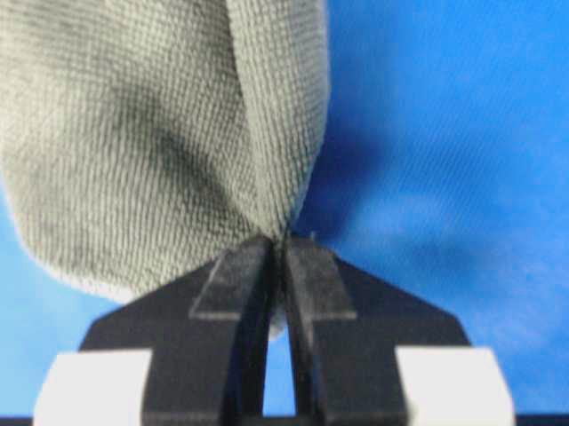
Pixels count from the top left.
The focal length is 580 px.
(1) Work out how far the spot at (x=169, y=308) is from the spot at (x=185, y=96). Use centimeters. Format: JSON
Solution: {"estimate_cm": 8.2}
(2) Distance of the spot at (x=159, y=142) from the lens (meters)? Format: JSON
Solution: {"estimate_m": 0.160}
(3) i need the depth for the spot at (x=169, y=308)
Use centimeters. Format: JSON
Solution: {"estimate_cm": 9.2}
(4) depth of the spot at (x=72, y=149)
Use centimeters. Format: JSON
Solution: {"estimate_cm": 15.8}
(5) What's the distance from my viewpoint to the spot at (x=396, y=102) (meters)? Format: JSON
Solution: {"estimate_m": 0.171}
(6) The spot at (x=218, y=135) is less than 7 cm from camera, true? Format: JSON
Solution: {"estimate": false}
